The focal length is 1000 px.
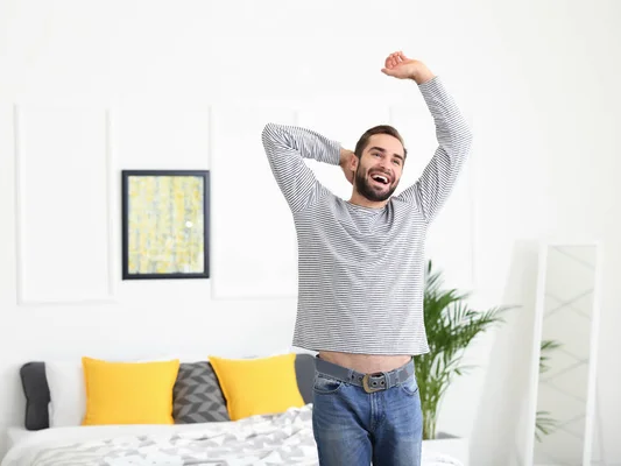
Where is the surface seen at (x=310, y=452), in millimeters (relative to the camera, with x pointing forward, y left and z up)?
(3992, 0, -876)

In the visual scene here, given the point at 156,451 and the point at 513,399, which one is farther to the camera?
the point at 513,399

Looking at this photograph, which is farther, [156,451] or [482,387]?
[482,387]

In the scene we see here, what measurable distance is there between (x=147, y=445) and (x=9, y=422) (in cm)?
143

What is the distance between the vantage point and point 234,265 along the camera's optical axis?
5.65 m

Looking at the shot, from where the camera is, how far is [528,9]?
20.4ft

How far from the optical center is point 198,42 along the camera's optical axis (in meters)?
5.64

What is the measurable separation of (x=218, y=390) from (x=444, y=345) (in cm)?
134

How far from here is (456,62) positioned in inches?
240

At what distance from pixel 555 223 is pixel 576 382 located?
3.26 feet

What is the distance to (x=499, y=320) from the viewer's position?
6.11 m

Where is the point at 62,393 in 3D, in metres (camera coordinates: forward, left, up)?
(5.05, 1.25, -0.81)

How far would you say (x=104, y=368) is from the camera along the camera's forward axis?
16.6ft

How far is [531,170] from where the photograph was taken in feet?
20.4

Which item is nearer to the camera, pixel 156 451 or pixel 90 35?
pixel 156 451

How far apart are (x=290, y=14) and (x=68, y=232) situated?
179cm

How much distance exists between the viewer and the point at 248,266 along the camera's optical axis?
223 inches

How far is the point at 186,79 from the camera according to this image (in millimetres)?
5609

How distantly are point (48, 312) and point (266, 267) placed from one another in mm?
1225

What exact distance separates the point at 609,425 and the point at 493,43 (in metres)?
2.51

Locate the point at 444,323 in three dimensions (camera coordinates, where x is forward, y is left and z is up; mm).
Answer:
(5848, -783, -527)
